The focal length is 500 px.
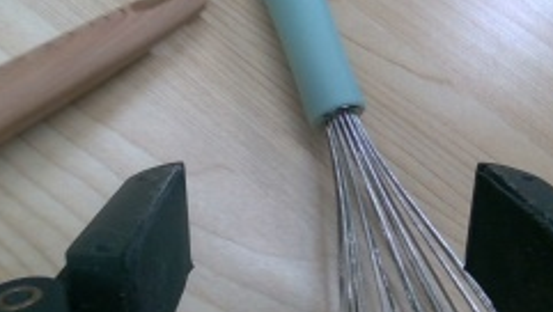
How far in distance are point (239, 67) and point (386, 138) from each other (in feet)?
0.219

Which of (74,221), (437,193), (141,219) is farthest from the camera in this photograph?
(437,193)

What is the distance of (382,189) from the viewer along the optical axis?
0.194 meters

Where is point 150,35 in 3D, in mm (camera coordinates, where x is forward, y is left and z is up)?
(187, 46, 44)

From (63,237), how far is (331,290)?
0.095 metres

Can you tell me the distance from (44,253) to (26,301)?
4.27 inches

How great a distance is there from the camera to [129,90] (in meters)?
0.193

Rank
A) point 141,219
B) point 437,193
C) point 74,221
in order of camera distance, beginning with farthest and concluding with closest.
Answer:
point 437,193 > point 74,221 > point 141,219

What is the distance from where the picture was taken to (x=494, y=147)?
21.3 centimetres

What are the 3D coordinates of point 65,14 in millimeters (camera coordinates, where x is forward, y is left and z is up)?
(201, 82, 55)

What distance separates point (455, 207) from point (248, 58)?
0.104 m

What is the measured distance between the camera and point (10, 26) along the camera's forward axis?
0.640 feet

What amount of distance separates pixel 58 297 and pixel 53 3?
0.539 feet

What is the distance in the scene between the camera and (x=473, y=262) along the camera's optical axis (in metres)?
0.110

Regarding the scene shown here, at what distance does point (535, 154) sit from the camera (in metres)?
0.215

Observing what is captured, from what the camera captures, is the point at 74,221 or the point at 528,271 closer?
the point at 528,271

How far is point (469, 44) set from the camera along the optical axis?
23.0cm

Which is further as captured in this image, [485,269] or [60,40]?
[60,40]

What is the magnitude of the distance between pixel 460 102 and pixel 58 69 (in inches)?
6.33

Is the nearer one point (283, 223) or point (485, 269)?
point (485, 269)

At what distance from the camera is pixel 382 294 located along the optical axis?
182mm

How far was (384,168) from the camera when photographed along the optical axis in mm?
197

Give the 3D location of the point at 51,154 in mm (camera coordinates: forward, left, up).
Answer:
(180, 79, 0)
